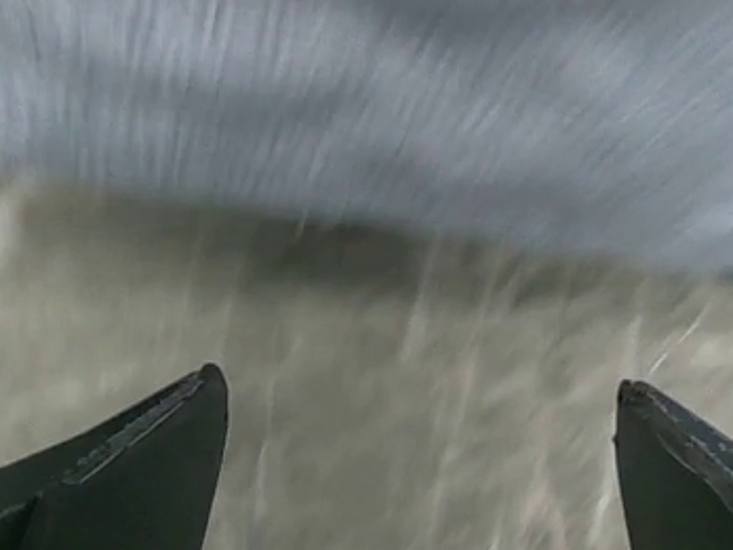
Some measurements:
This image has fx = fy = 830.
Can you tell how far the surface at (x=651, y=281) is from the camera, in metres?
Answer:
Its depth is about 0.366 metres.
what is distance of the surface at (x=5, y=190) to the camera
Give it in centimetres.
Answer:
The camera is 27.7 centimetres from the surface at (x=5, y=190).
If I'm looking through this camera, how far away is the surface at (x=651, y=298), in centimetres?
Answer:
Its depth is about 36.5 centimetres.
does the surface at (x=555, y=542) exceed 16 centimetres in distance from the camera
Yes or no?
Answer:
yes
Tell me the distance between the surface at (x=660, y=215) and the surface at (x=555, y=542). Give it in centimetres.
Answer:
The distance is about 19.6 centimetres.
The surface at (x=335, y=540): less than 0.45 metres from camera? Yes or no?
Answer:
yes
